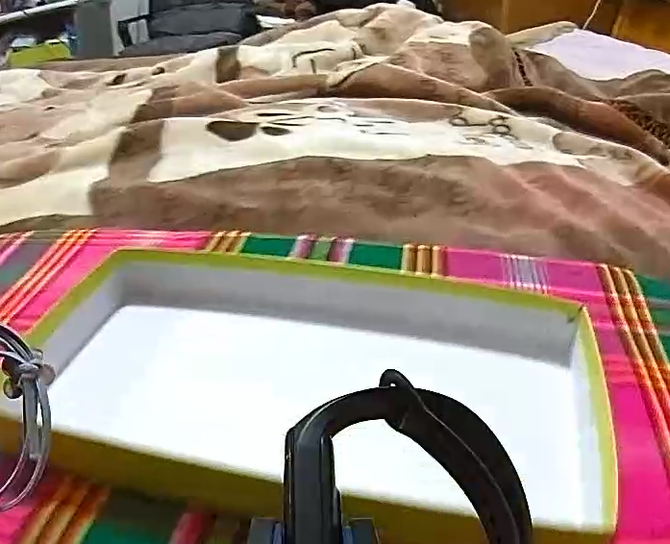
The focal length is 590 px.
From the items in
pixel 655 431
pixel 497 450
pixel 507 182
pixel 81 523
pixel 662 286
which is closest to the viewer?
pixel 497 450

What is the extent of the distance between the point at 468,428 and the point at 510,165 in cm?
68.9

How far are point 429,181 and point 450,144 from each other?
0.491 ft

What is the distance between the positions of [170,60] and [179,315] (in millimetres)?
1135

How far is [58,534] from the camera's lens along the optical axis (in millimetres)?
208

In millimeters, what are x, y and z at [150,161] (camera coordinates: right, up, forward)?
(-247, 157, 774)

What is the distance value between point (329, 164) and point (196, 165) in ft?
0.56

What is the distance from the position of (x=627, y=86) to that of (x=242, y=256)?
0.96 meters

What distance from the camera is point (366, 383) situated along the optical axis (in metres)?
0.29

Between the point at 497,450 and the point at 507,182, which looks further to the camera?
the point at 507,182

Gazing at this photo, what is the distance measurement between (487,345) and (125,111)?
820 millimetres

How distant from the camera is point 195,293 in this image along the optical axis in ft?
1.16

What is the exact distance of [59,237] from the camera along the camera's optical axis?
45.2cm

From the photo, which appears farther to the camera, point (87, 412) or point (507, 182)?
point (507, 182)

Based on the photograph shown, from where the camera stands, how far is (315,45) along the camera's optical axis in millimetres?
1311

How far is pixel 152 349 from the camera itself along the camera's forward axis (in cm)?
31.8

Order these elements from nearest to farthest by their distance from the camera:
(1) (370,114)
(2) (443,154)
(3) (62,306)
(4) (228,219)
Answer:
(3) (62,306), (4) (228,219), (2) (443,154), (1) (370,114)

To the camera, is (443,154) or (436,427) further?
(443,154)

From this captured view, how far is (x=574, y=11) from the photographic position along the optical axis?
1769 mm

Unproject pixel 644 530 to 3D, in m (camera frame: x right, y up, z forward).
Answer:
(0.136, -0.104, 0.212)

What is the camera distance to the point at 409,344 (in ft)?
1.05

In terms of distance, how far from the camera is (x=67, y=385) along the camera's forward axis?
29.1 centimetres

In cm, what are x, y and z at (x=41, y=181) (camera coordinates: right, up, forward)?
(-38.4, 13.5, 71.7)
